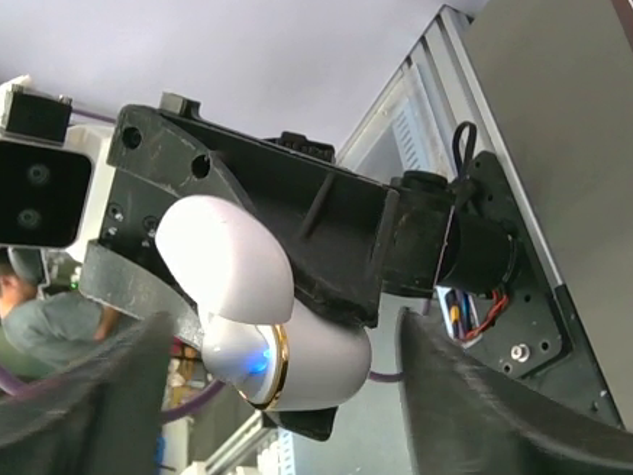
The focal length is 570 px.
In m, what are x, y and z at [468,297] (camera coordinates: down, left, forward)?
(0.053, -0.134, 0.504)

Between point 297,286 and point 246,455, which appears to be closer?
point 297,286

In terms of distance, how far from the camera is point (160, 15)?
1.969 ft

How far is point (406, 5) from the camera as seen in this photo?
62.1 centimetres

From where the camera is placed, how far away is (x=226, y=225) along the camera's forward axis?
4.63 inches

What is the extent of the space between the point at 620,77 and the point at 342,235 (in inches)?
13.02

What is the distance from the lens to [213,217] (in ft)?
0.400

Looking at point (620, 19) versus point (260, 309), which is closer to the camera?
point (260, 309)

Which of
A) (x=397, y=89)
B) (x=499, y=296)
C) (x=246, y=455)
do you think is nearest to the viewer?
(x=499, y=296)

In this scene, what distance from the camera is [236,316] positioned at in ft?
0.380

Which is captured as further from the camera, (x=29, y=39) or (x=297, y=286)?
(x=29, y=39)

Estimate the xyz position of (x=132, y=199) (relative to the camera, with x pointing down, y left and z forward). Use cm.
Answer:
(-1.4, 6.8, 20.9)

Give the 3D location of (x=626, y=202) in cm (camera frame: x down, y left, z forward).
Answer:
(-2.4, -20.8, 38.5)

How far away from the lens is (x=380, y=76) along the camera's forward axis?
27.55 inches

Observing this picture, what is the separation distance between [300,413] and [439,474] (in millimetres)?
35

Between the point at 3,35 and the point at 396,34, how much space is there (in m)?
0.432

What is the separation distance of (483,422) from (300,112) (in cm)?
67.9

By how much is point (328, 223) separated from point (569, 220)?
30.2 cm

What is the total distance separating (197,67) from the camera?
66.2 centimetres

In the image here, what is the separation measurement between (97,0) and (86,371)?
0.580m

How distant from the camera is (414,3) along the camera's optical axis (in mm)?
622

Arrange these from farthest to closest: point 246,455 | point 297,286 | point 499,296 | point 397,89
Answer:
point 246,455
point 397,89
point 499,296
point 297,286

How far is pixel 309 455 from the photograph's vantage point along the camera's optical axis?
2.349 ft
